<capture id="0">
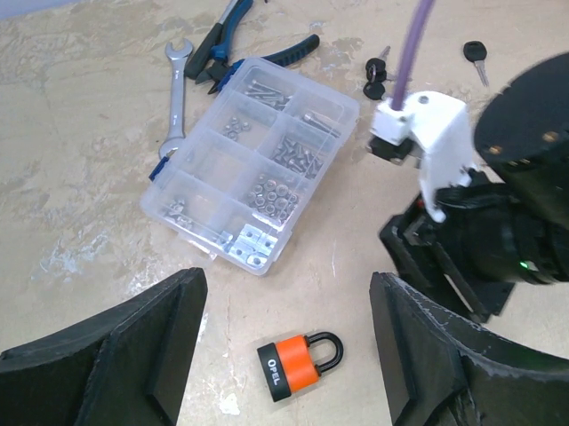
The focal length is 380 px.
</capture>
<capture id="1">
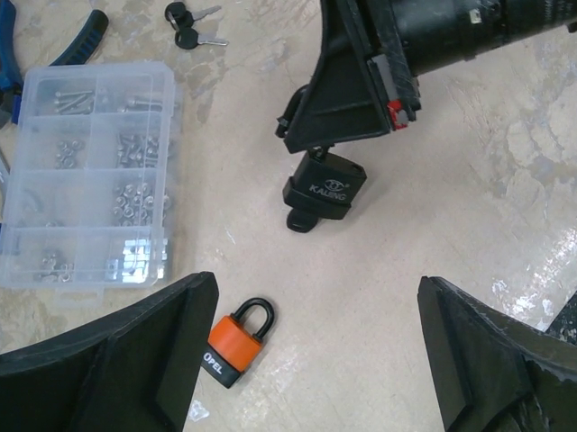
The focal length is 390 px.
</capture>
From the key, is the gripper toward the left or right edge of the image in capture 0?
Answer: left
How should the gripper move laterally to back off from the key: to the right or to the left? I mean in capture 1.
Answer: right
